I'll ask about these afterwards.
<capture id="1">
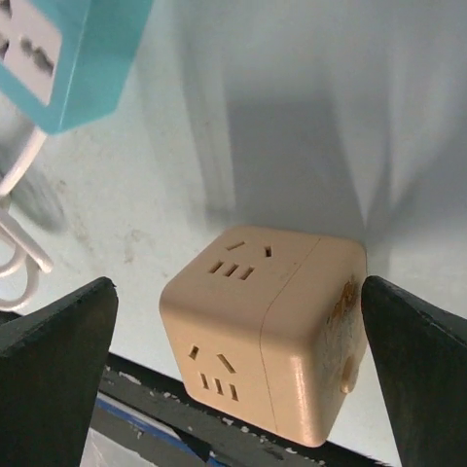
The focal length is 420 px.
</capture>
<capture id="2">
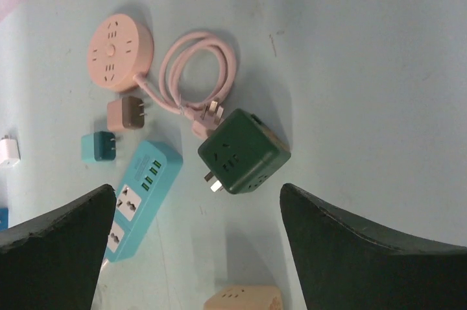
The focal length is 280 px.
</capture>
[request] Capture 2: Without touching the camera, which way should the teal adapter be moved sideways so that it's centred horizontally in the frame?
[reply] right
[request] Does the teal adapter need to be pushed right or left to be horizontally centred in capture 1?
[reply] right
